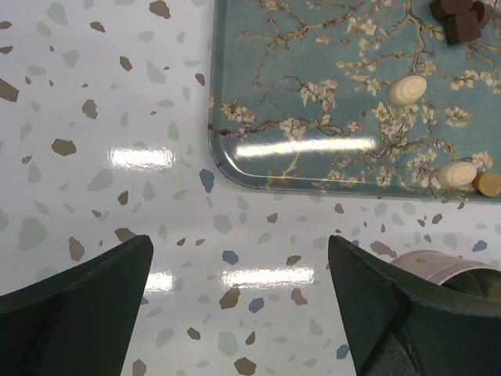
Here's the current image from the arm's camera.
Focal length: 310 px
In which direction, right or left, would the tan disc travel across the frame if it were brought toward the middle?
left
After mirroring the image left-to-right, is the tan disc on the right or left side?
left
